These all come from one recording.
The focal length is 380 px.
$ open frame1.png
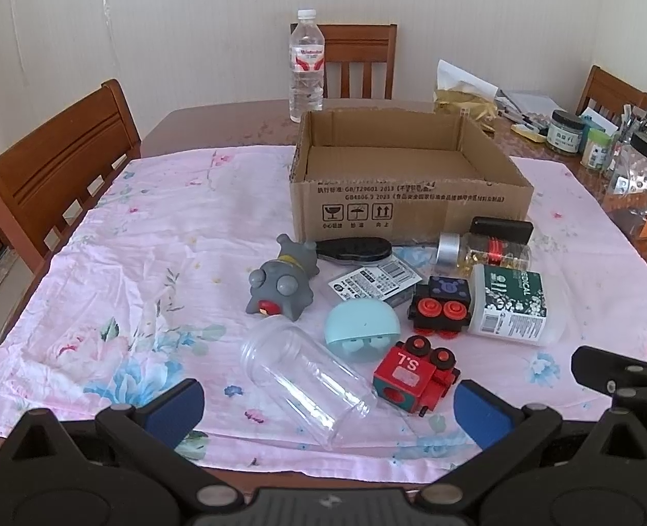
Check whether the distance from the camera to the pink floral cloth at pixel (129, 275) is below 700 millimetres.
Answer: yes
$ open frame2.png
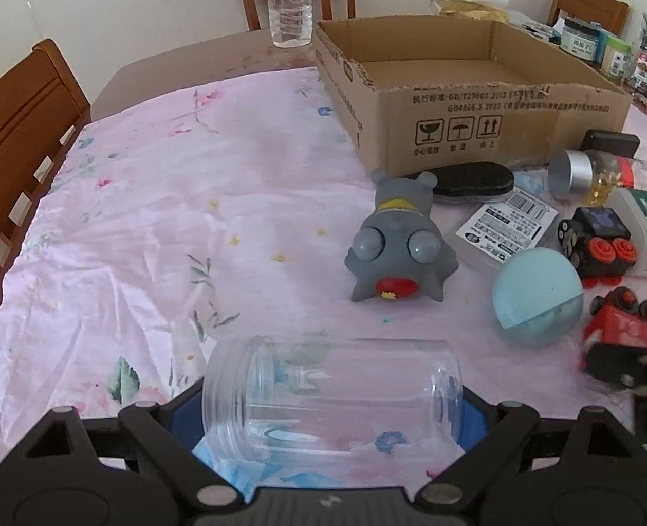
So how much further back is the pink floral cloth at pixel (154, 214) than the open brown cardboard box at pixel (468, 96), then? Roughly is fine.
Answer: 41 millimetres
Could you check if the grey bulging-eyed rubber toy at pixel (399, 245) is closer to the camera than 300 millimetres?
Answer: yes
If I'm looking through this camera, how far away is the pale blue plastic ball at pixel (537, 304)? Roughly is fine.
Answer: 169 millimetres
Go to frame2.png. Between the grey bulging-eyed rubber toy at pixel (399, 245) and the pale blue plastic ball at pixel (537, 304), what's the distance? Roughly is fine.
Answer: 77 millimetres
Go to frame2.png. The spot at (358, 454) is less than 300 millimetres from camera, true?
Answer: yes
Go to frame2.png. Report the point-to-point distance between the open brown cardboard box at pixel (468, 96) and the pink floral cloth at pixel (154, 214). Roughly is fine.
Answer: 235 millimetres
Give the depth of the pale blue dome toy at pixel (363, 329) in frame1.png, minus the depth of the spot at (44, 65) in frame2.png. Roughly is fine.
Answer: -124 millimetres
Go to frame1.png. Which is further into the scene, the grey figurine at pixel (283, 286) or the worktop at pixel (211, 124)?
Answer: the worktop
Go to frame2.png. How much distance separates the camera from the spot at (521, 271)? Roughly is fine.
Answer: 178 millimetres
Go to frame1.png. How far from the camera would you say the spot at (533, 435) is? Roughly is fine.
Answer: 73 millimetres
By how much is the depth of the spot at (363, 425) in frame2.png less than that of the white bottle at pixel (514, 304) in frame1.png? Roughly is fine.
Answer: 162 millimetres
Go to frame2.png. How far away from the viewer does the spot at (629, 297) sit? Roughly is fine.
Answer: 155 millimetres
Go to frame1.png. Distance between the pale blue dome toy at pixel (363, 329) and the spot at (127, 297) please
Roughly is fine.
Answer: 230 millimetres
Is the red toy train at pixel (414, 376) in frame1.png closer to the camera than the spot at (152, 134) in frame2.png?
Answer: yes
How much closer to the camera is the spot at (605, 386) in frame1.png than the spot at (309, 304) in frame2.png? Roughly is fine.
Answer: 84 millimetres
